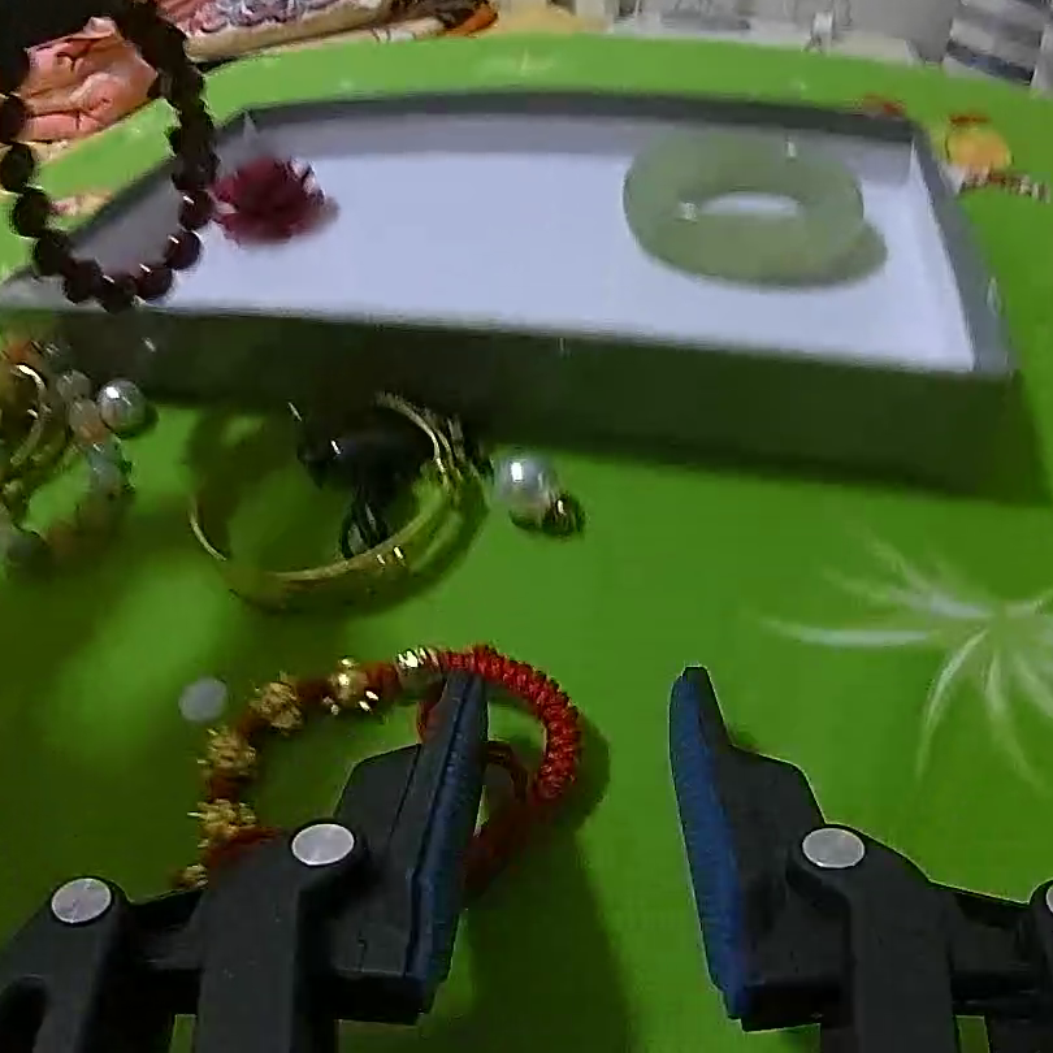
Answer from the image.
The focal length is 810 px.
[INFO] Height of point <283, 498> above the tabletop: 0 mm
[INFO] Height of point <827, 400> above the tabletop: 21 mm
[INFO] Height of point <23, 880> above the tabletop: 0 mm
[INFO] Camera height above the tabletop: 121 mm
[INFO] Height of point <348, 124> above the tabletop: 20 mm
